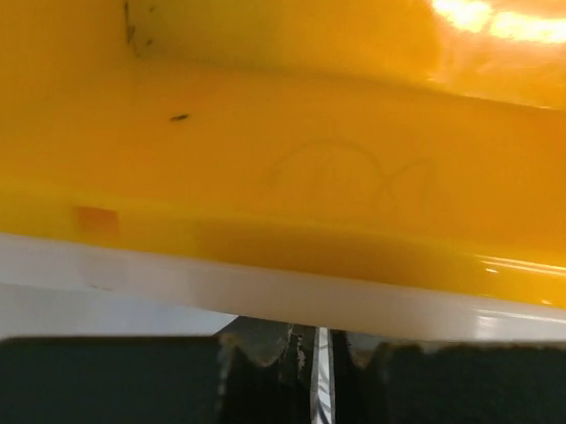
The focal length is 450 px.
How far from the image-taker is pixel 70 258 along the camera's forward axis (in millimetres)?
85

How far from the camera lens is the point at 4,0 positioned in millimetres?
85

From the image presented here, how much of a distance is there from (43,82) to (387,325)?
0.282 ft

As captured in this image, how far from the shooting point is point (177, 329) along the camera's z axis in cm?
19.1

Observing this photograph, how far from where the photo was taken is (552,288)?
74 millimetres

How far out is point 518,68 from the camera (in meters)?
0.118

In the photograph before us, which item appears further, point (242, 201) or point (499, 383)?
point (242, 201)

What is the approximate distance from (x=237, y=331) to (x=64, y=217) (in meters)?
0.035

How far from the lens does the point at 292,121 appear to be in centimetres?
10.4

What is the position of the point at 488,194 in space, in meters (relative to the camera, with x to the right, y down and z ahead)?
(0.041, -0.003, 0.085)

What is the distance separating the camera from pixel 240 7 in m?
0.122

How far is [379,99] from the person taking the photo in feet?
0.390

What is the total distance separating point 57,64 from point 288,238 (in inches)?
2.63

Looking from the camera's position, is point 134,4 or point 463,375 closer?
point 463,375

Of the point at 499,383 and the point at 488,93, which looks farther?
the point at 488,93

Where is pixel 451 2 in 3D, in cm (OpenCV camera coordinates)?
(4.5, -5.6, 11.3)

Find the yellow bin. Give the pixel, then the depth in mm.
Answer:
(402, 181), 87 mm
